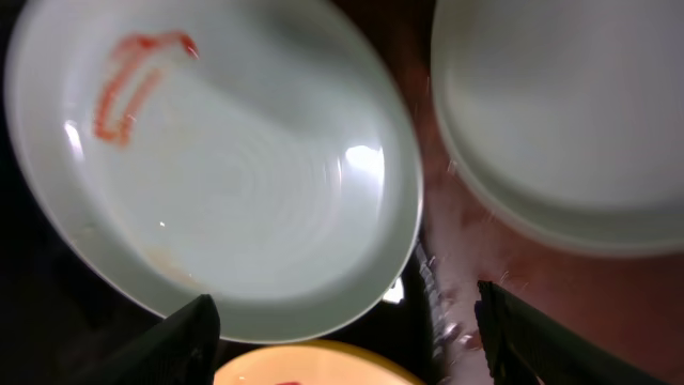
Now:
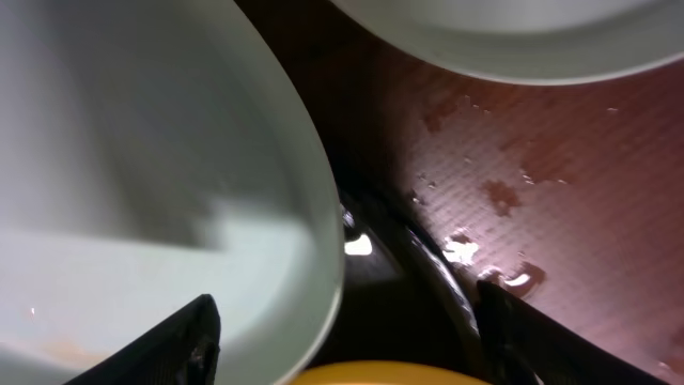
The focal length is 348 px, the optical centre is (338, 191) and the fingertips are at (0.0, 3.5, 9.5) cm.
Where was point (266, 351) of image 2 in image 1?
[307, 316]
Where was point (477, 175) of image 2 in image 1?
[476, 262]
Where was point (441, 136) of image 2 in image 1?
[466, 231]
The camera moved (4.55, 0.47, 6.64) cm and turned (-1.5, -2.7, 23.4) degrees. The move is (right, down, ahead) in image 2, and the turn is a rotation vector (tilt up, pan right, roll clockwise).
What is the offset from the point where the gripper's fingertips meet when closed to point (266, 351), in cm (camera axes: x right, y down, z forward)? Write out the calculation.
In image 1: (307, 316)
Lens distortion: small
Without the rotation = (307, 316) rotated by (1.5, 2.7, -23.4) degrees = (373, 305)
Disparity in x = 373 − 266 = 107 px
Pixels from centre = 373 − 338 = 35 px
Depth = (focal length × move right − pixels from centre × move ahead) / disparity = (348 × 4.55 − 35 × 6.64) / 107 = (1583.4 − 232.4) / 107 = 1351 / 107 = 12.6 cm
Right of the camera = (x − centre x) × depth / focal length = (266 − 338) × 12.6 / 348 = -2.6 cm
Down from the camera = (y − centre y) × depth / focal length = (351 − 191) × 12.6 / 348 = 5.8 cm
From the fingertips = (right, down, depth) − fingertips = (-2.6, 5.8, 12.6) − (0.0, 3.5, 9.5) = (-2.6, 2.3, 3.1) cm
Would the fingertips close on that exact spot? no
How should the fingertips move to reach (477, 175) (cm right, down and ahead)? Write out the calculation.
In image 1: (476, 262)
Lens distortion: small
Without the rotation = (476, 262) rotated by (1.5, 2.7, -23.4) degrees = (510, 189)
Disparity in x = 510 − 477 = 33 px
Pixels from centre = 510 − 338 = 172 px
Depth = (focal length × move right − pixels from centre × move ahead) / disparity = (348 × 4.55 − 172 × 6.64) / 33 = (1583.4 − 1142.08) / 33 = 441.32 / 33 = 13.4 cm
Right of the camera = (x − centre x) × depth / focal length = (477 − 338) × 13.4 / 348 = 5.4 cm
Down from the camera = (y − centre y) × depth / focal length = (175 − 191) × 13.4 / 348 = -0.6 cm
From the fingertips = (right, down, depth) − fingertips = (5.4, -0.6, 13.4) − (0.0, 3.5, 9.5) = (5.4, -4.1, 3.9) cm
Would the fingertips close on that exact spot? no
